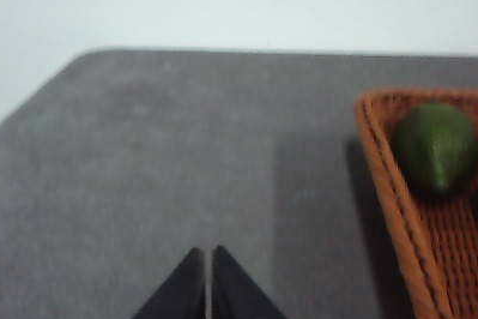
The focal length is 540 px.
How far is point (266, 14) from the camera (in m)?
0.707
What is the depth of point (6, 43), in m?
0.750
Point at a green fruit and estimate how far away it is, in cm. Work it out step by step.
Pixel: (436, 148)
Edges: (422, 104), (452, 197)
Size in the image = √((452 − 422)² + (197 − 104)²) = 98 px
Actual size ≈ 7.2 cm
Distance from the camera = focal length × actual size ÷ size in the image = 540 × 7.2 ÷ 98 = 39.7 cm
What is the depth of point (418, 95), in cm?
42.9
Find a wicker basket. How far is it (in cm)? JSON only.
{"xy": [441, 288], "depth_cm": 23.4}
